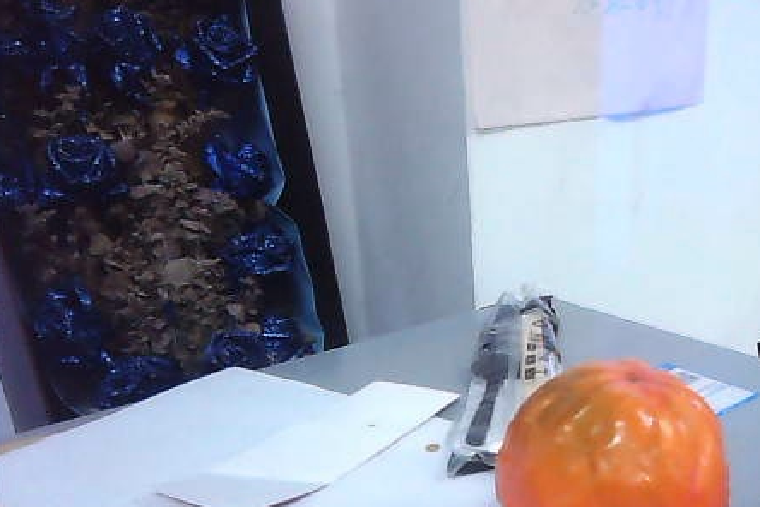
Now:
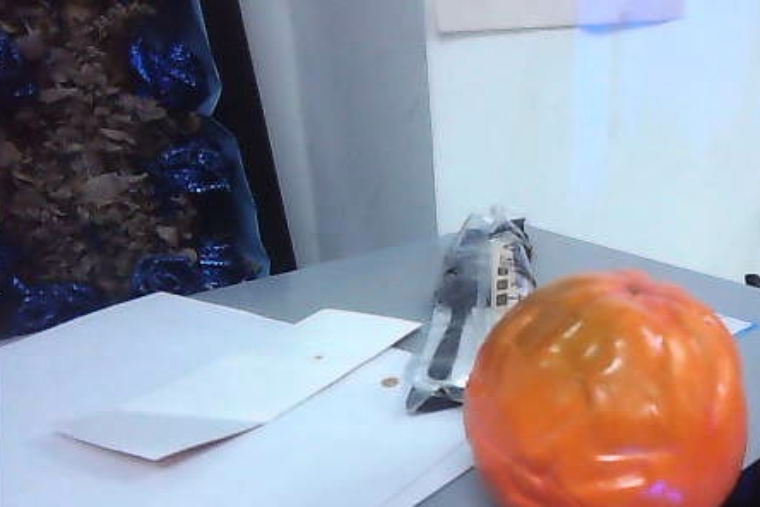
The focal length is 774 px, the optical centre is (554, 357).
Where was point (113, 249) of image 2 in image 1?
[187, 324]
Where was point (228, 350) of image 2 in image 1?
[295, 419]
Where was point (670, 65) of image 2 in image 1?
[688, 146]
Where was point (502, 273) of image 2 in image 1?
[531, 348]
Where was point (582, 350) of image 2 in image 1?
[590, 428]
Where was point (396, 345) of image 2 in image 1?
[438, 414]
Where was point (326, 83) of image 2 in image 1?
[375, 169]
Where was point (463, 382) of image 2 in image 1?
[495, 450]
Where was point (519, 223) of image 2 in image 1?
[547, 300]
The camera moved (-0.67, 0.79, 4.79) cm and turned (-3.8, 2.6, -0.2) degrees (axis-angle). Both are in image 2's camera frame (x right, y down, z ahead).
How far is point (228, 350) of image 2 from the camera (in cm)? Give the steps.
Same point in image 1: (295, 419)
Lens distortion: small
Without the rotation = (295, 419) rotated by (3.8, -2.6, 0.2) degrees = (256, 367)
Disparity in x = 256 - 228 = 28 px
Pixels from centre = 256 - 554 = -298 px
Depth = (focal length * move right - pixels from centre * move ahead) / disparity = (774 * (-0.67) - (-298) * 4.79) / 28 = (-518.58 - (-1427.42)) / 28 = 908.84 / 28 = 32.5 cm
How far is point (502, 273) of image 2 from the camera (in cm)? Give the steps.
Same point in image 1: (531, 348)
Lens distortion: small
Without the rotation = (531, 348) rotated by (3.8, -2.6, 0.2) degrees = (496, 296)
Disparity in y = 296 - 273 = 23 px
Pixels from centre = 296 - 357 = -61 px
Depth = (focal length * move down - pixels from centre * move ahead) / disparity = (774 * 0.79 - (-61) * 4.79) / 23 = (611.46 - (-292.19)) / 23 = 903.65 / 23 = 39.3 cm
